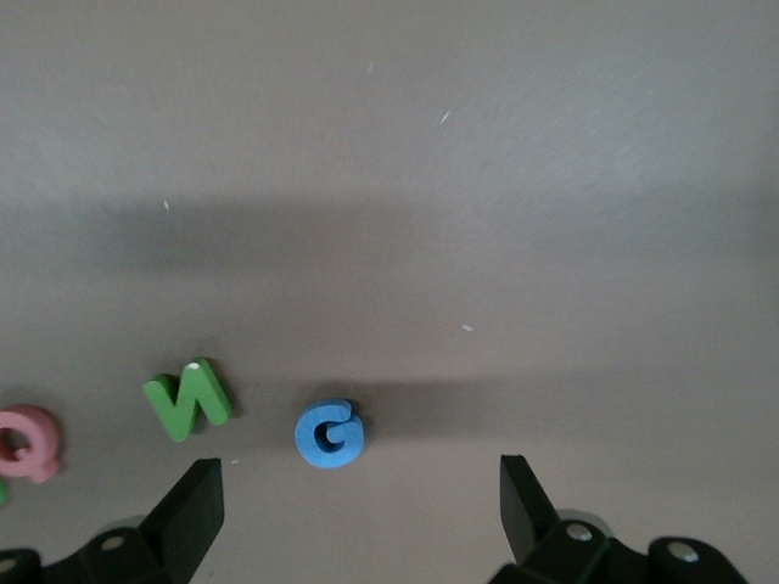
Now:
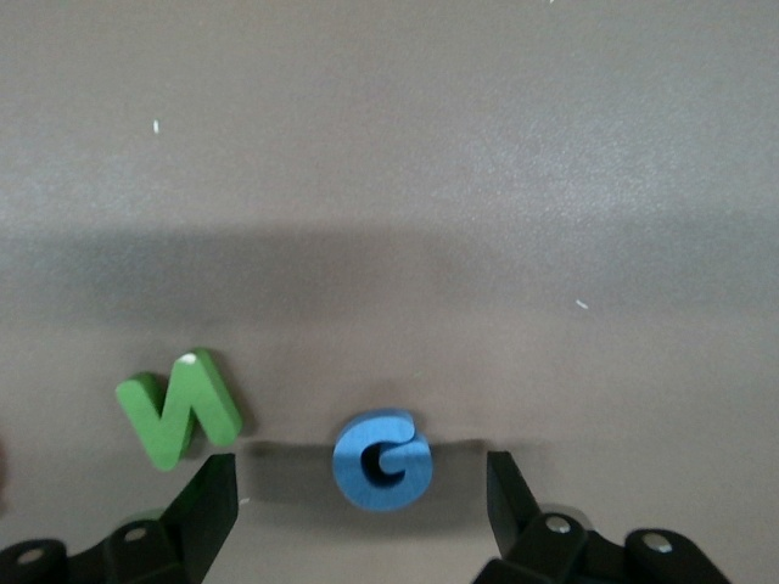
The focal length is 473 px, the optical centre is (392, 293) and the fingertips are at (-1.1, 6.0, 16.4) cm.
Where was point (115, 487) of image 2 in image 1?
[143, 452]
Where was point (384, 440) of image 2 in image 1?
[330, 420]
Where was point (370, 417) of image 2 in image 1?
[320, 405]
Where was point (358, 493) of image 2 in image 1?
[312, 456]
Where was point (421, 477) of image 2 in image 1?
[355, 445]
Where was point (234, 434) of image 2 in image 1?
[226, 417]
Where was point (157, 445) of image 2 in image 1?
[173, 424]
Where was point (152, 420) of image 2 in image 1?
[169, 407]
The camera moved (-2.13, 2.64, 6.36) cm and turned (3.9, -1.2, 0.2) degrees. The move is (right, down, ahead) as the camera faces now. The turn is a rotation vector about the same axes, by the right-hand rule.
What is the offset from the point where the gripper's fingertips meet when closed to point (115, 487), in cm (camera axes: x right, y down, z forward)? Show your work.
Match in image 1: (143, 452)
Lens distortion: small
Without the rotation = (143, 452) rotated by (-3.9, 1.2, -0.2) degrees = (150, 488)
Parallax in x = 150 − 115 = 35 px
Pixels from centre = 150 − 392 = -242 px
Depth = (focal length × move right − pixels from centre × move ahead) / parallax = (473 × (-2.13) − (-242) × 6.36) / 35 = (-1007.49 − (-1539.12)) / 35 = 531.63 / 35 = 15.2 cm
Right of the camera ≈ -9.1 cm
Down from the camera ≈ 6.3 cm
Offset = (right, down, depth) − fingertips = (-9.1, 6.3, 15.2) − (-1.1, 6.0, 16.4) = (-8.0, 0.3, -1.2) cm
Between the fingers? no
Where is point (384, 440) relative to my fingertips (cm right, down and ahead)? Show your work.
Match in image 1: (330, 420)
Lens distortion: small
Without the rotation = (330, 420) rotated by (-3.9, 1.2, -0.2) degrees = (339, 455)
Parallax in x = 339 − 384 = -45 px
Pixels from centre = 339 − 392 = -53 px
Depth = (focal length × move right − pixels from centre × move ahead) / parallax = (473 × (-2.13) − (-53) × 6.36) / (-45) = (-1007.49 − (-337.08)) / (-45) = -670.41 / (-45) = 14.9 cm
Right of the camera = (x − centre x) × depth / focal length = (384 − 392) × 14.9 / 473 = -0.3 cm
Down from the camera = (y − centre y) × depth / focal length = (440 − 293) × 14.9 / 473 = 4.6 cm
Offset = (right, down, depth) − fingertips = (-0.3, 4.6, 14.9) − (-1.1, 6.0, 16.4) = (0.8, -1.4, -1.5) cm
Between the fingers? maybe
